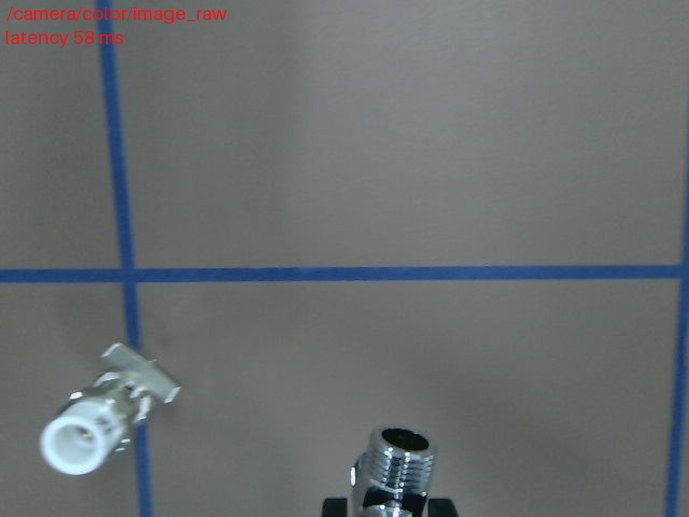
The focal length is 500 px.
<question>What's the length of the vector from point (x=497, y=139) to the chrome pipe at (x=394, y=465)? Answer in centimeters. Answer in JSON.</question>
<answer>{"answer_cm": 25.5}</answer>
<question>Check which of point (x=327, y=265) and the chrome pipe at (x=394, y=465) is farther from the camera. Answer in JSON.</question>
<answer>{"answer": "point (x=327, y=265)"}</answer>
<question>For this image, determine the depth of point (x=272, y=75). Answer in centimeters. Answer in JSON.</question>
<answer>{"answer_cm": 33.1}</answer>
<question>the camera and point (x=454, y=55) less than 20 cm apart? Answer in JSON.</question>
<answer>{"answer": false}</answer>
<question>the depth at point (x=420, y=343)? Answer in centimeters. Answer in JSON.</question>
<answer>{"answer_cm": 35.6}</answer>
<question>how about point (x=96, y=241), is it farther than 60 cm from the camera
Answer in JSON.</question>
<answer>{"answer": false}</answer>
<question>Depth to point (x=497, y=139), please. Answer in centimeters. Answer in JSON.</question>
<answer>{"answer_cm": 33.8}</answer>
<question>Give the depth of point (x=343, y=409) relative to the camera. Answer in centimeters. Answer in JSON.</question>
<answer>{"answer_cm": 36.2}</answer>
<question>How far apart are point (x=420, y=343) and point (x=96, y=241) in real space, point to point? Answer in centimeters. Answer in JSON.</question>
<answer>{"answer_cm": 23.9}</answer>
